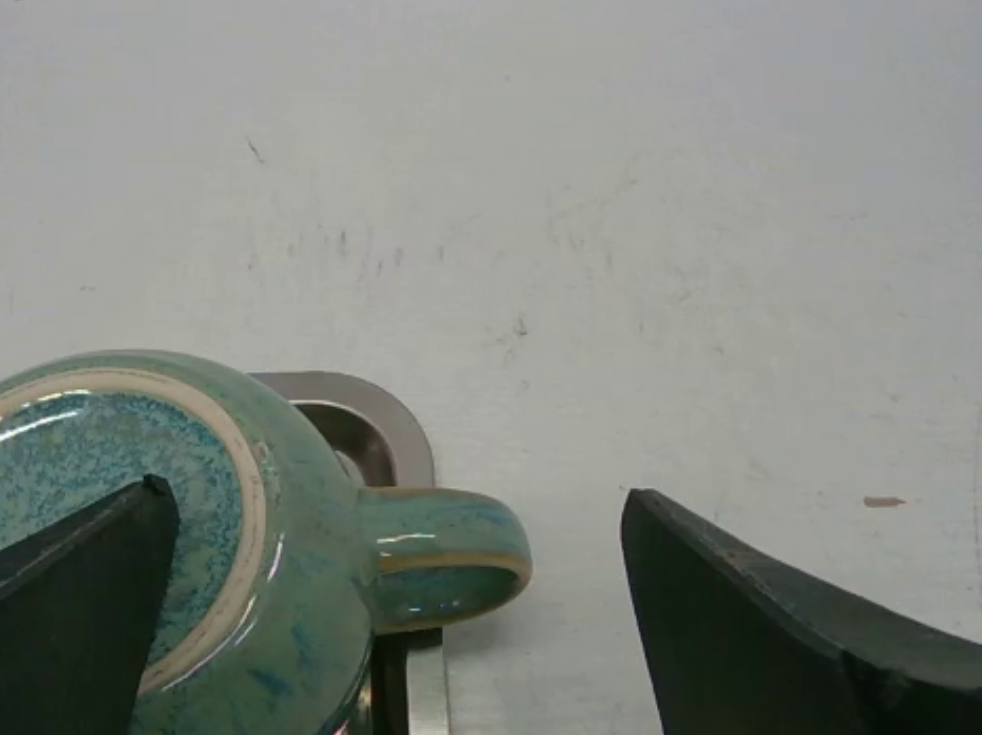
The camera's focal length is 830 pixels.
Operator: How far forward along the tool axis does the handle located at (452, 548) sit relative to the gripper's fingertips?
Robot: 0.008 metres
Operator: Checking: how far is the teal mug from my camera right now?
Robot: 0.152 metres
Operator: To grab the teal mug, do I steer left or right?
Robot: left
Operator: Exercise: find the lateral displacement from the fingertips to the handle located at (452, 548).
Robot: right 0.011 metres
